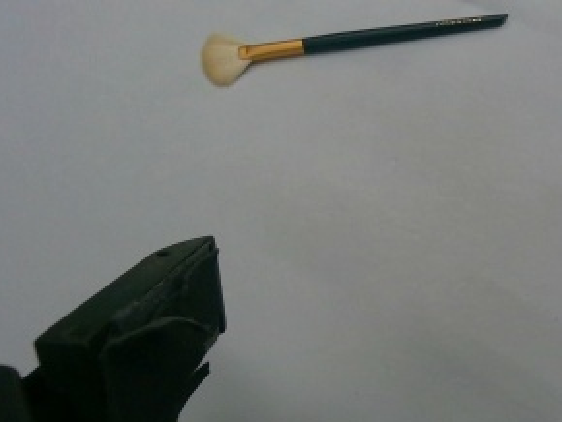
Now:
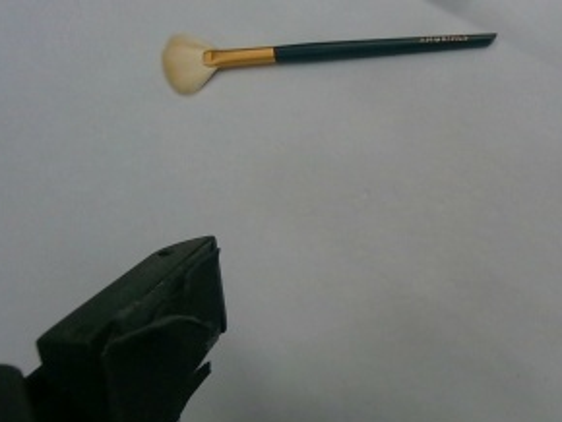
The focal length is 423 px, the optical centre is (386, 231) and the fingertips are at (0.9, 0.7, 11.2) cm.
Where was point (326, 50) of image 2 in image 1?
[350, 38]
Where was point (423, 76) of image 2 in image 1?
[441, 56]
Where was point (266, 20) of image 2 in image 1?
[289, 17]
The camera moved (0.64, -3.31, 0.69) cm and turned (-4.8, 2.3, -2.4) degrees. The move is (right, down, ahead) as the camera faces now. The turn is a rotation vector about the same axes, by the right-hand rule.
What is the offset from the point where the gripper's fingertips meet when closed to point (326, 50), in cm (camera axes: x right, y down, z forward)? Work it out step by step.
In image 1: (350, 38)
Lens distortion: small
Corrected for the turn = (350, 38) rotated by (4.8, -2.3, 2.4) degrees = (340, -9)
Disparity in y = -9 - 50 = -59 px
Pixels from centre = -9 - 231 = -240 px
Depth = (focal length * move down - pixels from centre * move ahead) / disparity = (423 * (-3.31) - (-240) * 0.69) / (-59) = (-1400.13 - (-165.6)) / (-59) = -1234.53 / (-59) = 20.9 cm
Right of the camera = (x - centre x) * depth / focal length = (326 - 386) * 20.9 / 423 = -3.0 cm
Down from the camera = (y - centre y) * depth / focal length = (50 - 231) * 20.9 / 423 = -8.9 cm
From the fingertips = (right, down, depth) - fingertips = (-3.0, -8.9, 20.9) - (0.9, 0.7, 11.2) = (-3.9, -9.6, 9.7) cm
Between the fingers? no
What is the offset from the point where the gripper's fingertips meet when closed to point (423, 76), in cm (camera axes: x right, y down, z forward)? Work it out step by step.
In image 1: (441, 56)
Lens distortion: small
Corrected for the turn = (441, 56) rotated by (4.8, -2.3, 2.4) degrees = (434, 16)
Disparity in y = 16 - 76 = -60 px
Pixels from centre = 16 - 231 = -215 px
Depth = (focal length * move down - pixels from centre * move ahead) / disparity = (423 * (-3.31) - (-215) * 0.69) / (-60) = (-1400.13 - (-148.35)) / (-60) = -1251.78 / (-60) = 20.9 cm
Right of the camera = (x - centre x) * depth / focal length = (423 - 386) * 20.9 / 423 = 1.8 cm
Down from the camera = (y - centre y) * depth / focal length = (76 - 231) * 20.9 / 423 = -7.7 cm
From the fingertips = (right, down, depth) - fingertips = (1.8, -7.7, 20.9) - (0.9, 0.7, 11.2) = (0.9, -8.4, 9.7) cm
Between the fingers? no
